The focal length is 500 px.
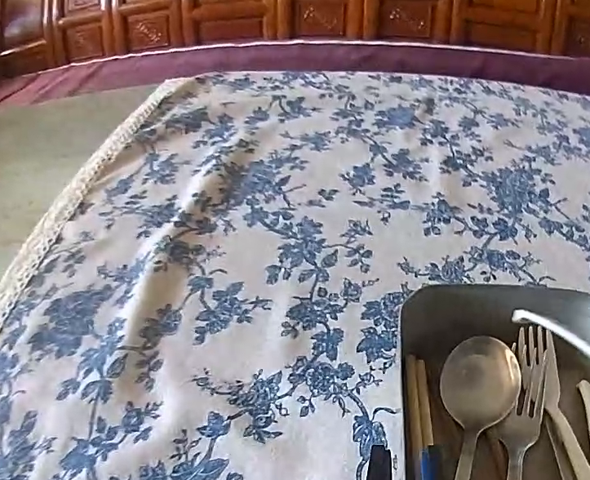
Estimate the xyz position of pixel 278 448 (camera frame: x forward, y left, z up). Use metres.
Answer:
(0.242, 0.011, -0.105)

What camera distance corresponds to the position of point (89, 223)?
42.7 centimetres

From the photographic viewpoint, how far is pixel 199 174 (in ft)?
1.527

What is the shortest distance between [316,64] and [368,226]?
30.56 inches

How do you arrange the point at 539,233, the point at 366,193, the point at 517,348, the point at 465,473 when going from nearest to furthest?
the point at 465,473 < the point at 517,348 < the point at 539,233 < the point at 366,193

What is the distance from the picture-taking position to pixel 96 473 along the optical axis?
236mm

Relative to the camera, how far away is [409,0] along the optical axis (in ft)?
3.836

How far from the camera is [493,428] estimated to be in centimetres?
23.1

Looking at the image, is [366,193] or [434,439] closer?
[434,439]

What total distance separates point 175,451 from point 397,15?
1214mm

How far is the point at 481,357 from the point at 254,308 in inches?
5.83

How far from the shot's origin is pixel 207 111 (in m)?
0.571

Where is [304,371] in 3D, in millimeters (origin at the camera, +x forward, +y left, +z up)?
(280, -5, -74)

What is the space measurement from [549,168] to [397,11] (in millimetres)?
906

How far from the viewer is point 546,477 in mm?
208

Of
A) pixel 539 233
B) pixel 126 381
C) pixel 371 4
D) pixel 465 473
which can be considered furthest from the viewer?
pixel 371 4

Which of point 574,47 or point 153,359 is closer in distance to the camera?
point 153,359

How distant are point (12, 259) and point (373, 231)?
31.9 centimetres

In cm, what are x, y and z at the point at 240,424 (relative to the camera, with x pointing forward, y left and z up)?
(25.5, 3.2, -9.6)

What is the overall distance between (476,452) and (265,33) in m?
1.255

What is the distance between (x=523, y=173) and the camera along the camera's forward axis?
0.440 meters

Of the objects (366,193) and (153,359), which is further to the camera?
(366,193)

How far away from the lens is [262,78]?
0.668m
